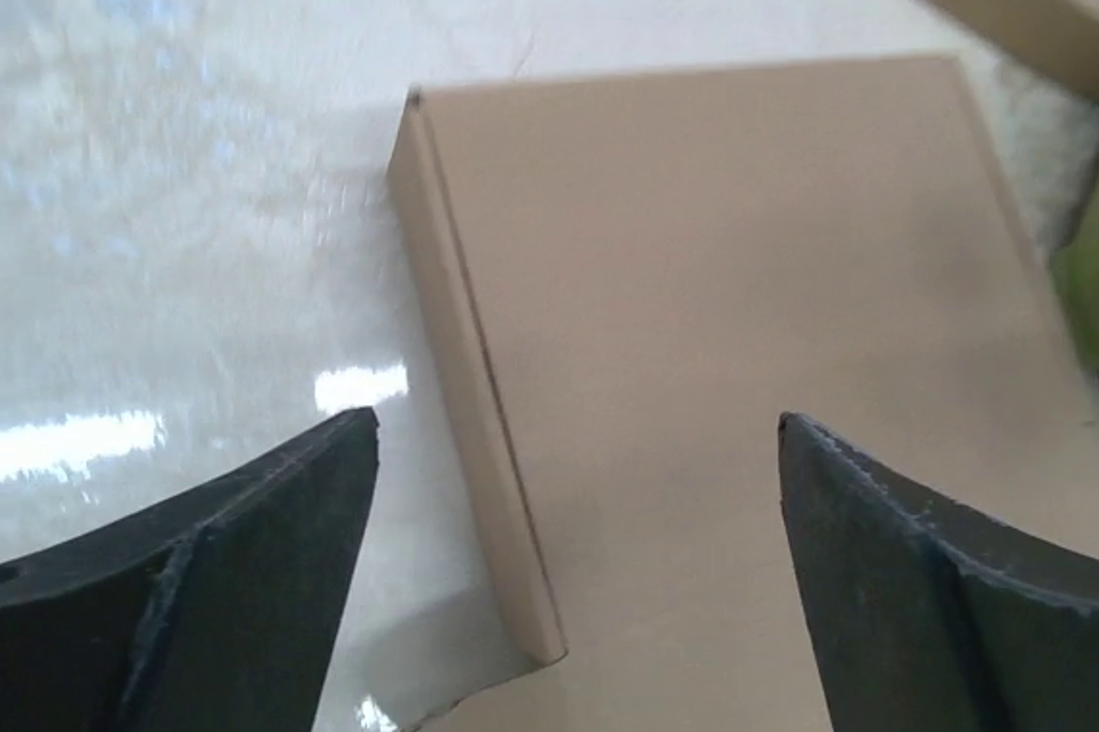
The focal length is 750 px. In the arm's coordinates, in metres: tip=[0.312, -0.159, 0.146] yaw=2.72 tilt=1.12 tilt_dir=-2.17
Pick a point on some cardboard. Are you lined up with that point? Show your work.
Cardboard: pixel (669, 260)
Going straight down, the gripper lands at: (476, 453)
Gap right in the picture ≈ 0.063 m
Gap up in the picture ≈ 0.068 m
Picture right, in the arm's axes = (cos(yaw), sin(yaw)) = (cos(2.72), sin(2.72)) = (-0.912, 0.409)
Picture up, in the arm's axes = (-sin(yaw), cos(yaw)) = (-0.409, -0.912)
Move = gap right · picture right + gap up · picture up = 0.063 · (-0.912, 0.409) + 0.068 · (-0.409, -0.912) = (-0.085, -0.036) m
Target = tip + move = (0.312, -0.159) + (-0.085, -0.036) = (0.227, -0.195) m
Length of the move = √((-0.085)² + (-0.036)²) = 0.092 m
Lined up (within 0.02 m)? 0.092 ≥ 0.02, so no
